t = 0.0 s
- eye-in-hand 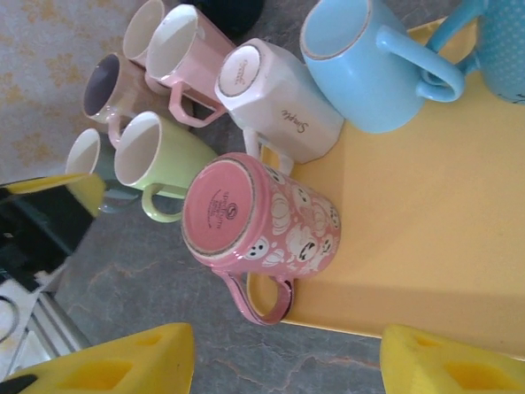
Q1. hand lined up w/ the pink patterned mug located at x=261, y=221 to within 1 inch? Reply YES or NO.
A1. NO

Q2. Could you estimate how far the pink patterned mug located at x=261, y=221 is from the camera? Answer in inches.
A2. 9.0 inches

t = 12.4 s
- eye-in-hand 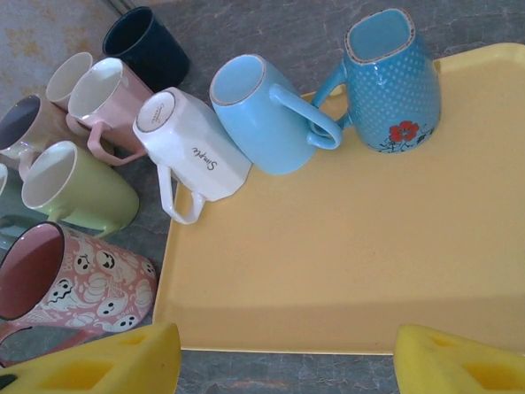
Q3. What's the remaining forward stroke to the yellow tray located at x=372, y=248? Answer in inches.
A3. 7.4 inches

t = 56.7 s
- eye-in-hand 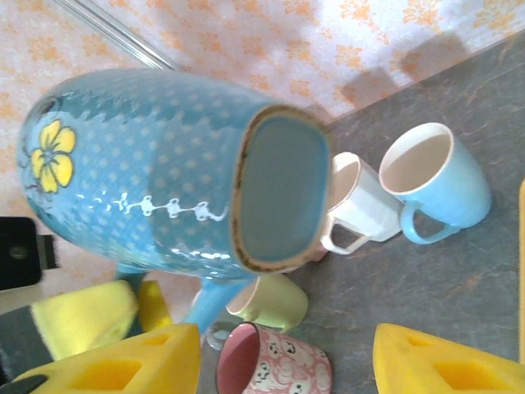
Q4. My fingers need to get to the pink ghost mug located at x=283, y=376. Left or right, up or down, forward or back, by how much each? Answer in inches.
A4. 0.2 inches left, 9.8 inches down and 7.3 inches forward

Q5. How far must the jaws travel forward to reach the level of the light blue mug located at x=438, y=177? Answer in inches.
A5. 8.8 inches

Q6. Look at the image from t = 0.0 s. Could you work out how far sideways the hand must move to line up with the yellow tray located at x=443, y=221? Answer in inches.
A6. 4.8 inches right

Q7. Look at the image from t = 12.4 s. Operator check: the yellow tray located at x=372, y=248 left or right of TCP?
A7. right

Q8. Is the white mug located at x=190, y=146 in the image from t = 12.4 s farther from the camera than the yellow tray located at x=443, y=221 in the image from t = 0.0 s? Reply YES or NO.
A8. YES

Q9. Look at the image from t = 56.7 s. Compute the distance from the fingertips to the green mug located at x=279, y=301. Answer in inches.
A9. 15.5 inches

